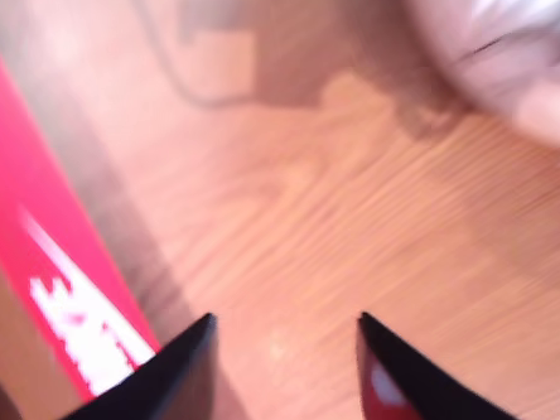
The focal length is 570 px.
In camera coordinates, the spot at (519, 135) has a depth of 0.270 meters.
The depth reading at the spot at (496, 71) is 0.267 meters.
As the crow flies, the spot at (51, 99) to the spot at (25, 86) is 0.014 meters.
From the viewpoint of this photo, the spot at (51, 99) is 0.288 meters away.
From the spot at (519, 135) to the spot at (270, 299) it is 0.143 meters.
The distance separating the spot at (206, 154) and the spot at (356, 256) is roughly 0.090 meters.
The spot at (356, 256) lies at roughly 0.284 meters from the camera.
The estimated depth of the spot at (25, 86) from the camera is 0.289 meters.
